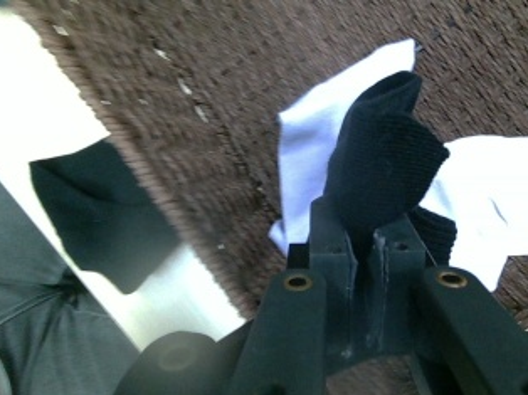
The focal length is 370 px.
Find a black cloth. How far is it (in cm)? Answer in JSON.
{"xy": [115, 231], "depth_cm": 28.1}
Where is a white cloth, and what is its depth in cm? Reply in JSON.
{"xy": [523, 190], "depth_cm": 23.8}
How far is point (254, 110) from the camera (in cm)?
26.3
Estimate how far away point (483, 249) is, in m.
0.247
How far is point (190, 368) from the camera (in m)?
0.054
